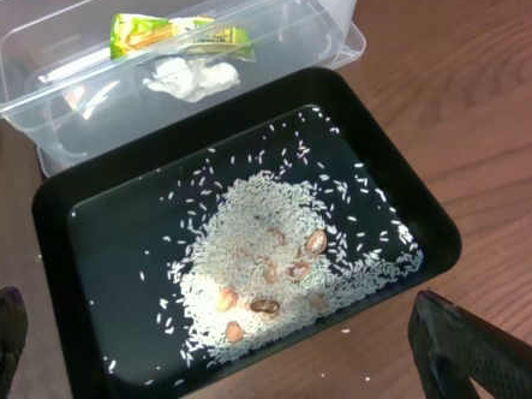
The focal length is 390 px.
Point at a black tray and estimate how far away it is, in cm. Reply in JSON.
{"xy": [105, 218], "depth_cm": 32.7}
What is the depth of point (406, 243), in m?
0.287
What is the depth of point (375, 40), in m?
0.376
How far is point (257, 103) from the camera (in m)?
0.333
